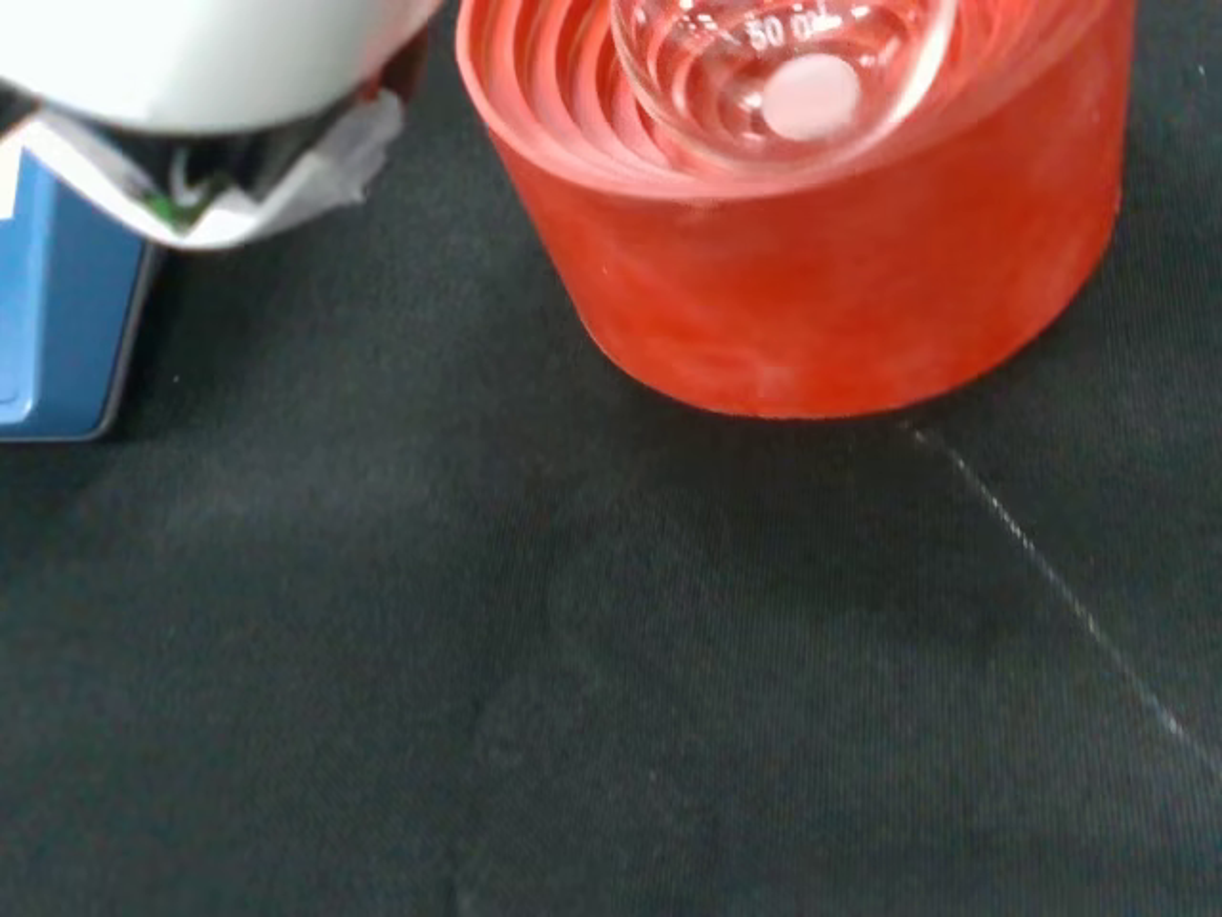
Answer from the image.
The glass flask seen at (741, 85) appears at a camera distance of 159 mm.
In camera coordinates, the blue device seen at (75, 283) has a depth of 198 mm.
